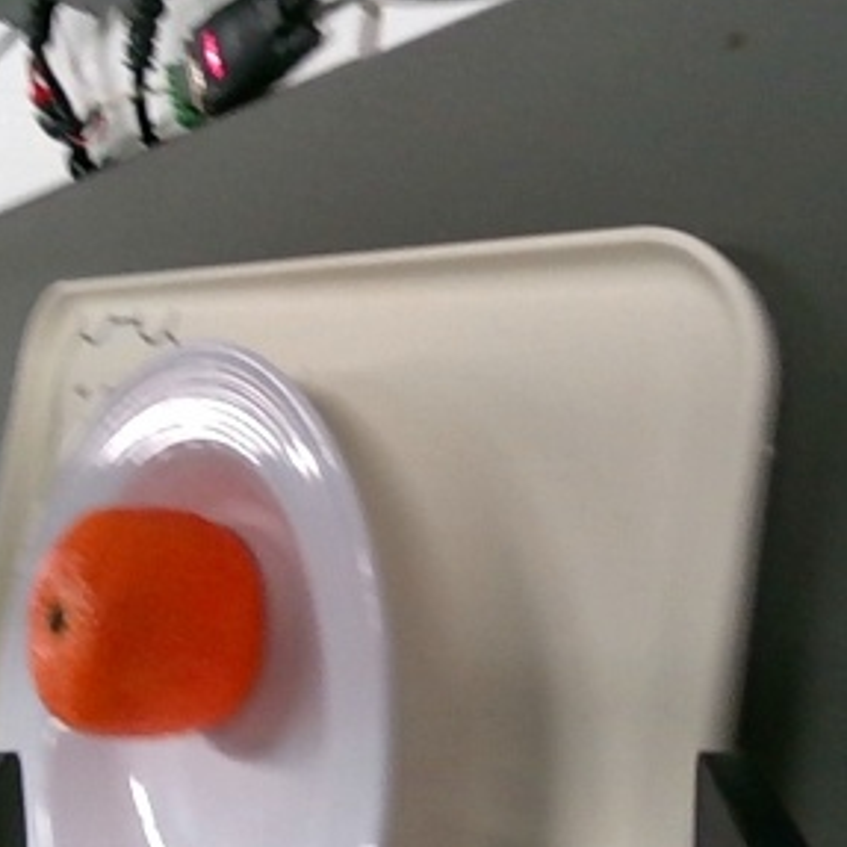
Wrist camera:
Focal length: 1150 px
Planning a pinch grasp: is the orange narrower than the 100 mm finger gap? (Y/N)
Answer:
Y
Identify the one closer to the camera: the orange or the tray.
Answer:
the tray
